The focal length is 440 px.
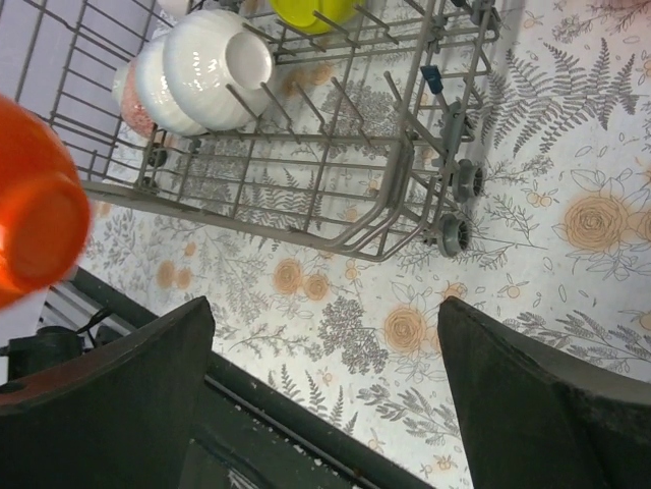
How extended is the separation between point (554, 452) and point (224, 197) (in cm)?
52.9

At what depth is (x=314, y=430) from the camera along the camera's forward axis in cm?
42.1

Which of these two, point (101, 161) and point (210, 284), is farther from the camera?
point (101, 161)

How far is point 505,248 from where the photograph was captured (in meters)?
0.355

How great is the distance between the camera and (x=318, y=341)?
436 mm

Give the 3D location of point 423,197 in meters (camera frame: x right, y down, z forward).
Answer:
(0.090, -0.043, 0.404)

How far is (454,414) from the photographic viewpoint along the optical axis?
0.350 meters

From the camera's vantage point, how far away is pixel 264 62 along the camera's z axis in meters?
0.433

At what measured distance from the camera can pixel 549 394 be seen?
7.3 cm

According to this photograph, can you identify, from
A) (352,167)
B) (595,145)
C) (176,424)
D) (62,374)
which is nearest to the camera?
(62,374)

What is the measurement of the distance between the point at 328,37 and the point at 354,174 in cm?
18.2

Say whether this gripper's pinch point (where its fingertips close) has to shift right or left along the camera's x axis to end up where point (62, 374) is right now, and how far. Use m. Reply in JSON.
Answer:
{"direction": "left", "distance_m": 0.049}

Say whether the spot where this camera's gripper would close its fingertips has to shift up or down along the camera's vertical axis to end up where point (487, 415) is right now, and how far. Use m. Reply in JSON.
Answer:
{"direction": "down", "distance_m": 0.020}

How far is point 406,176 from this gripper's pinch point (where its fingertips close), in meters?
0.139

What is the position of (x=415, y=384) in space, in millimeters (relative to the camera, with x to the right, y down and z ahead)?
(77, 119, 373)

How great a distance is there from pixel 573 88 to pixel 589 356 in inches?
8.24

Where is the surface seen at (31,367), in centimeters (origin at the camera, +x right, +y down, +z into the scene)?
(-31.6, 13.1, 46.6)

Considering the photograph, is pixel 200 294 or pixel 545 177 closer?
pixel 545 177

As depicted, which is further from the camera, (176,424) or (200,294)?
(200,294)

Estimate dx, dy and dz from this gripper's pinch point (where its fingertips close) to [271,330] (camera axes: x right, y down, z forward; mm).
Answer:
(-58, 73, 325)

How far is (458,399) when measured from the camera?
0.126 metres

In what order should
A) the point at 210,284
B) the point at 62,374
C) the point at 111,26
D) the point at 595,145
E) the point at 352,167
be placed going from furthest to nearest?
the point at 111,26, the point at 210,284, the point at 352,167, the point at 595,145, the point at 62,374

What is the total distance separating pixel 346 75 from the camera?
1.561 ft

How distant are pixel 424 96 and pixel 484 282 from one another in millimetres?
191

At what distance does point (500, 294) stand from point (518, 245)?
0.042 m

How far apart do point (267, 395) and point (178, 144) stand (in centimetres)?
39.0

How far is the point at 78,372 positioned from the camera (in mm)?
83
